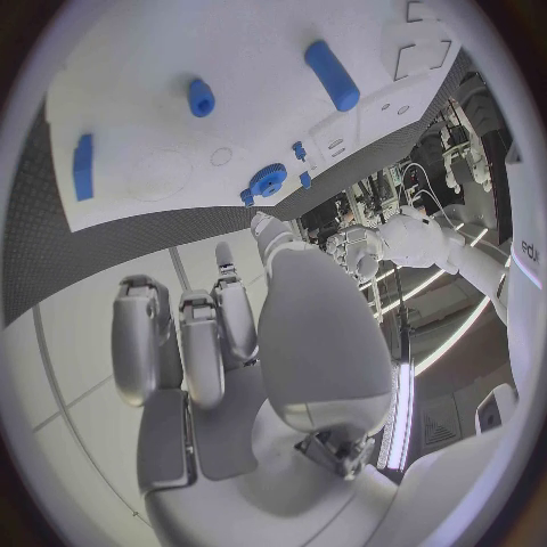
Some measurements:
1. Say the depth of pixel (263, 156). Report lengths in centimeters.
Around 17.3 cm.
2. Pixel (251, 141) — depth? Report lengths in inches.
5.4 in or so.
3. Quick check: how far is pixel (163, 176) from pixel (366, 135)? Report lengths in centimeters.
Around 30.2 cm.
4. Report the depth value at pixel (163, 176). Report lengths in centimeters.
Estimated at 11.5 cm.
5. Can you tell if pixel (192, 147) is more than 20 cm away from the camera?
nope
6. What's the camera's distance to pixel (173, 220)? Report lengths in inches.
It's about 8.5 in away.
